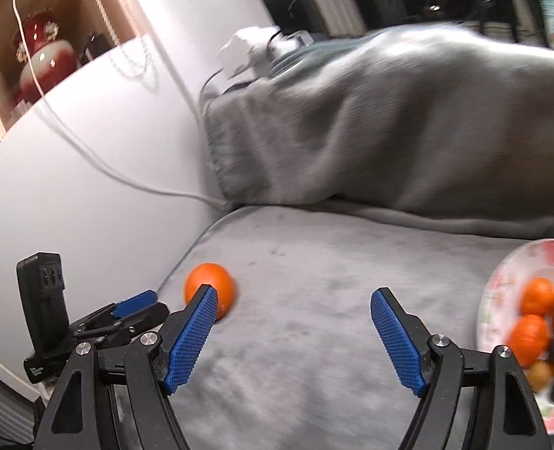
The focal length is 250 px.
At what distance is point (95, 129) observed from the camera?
286 millimetres

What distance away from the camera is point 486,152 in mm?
149

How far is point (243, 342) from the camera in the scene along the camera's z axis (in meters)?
0.250

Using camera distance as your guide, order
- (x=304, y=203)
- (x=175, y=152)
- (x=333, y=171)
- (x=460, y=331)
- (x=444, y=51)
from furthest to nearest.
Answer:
(x=175, y=152) > (x=304, y=203) > (x=333, y=171) > (x=460, y=331) > (x=444, y=51)

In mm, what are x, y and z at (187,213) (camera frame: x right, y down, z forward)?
(-165, -22, 434)

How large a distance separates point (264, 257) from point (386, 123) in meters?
0.227

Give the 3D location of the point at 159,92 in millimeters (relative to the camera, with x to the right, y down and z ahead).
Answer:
(-208, -229, 348)

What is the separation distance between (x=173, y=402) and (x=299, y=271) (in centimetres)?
22.7

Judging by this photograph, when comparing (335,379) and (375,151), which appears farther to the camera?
(375,151)

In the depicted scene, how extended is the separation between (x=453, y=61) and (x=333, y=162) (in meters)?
0.171

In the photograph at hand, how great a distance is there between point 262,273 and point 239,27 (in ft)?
1.675

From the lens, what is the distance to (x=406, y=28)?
0.157 m

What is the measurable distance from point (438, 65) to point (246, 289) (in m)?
0.322

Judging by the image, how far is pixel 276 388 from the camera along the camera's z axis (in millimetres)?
194

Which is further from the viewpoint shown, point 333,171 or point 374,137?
point 333,171

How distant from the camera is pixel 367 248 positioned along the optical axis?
0.270 metres

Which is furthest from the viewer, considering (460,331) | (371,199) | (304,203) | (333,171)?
(304,203)

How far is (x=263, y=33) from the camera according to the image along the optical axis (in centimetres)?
24.1

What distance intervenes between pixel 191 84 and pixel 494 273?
1.671 ft

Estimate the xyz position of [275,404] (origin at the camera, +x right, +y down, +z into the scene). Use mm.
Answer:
(-4, 164, 181)

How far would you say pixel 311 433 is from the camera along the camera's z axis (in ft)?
0.488

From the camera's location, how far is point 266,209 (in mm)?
417

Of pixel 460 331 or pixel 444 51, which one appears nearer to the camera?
pixel 444 51
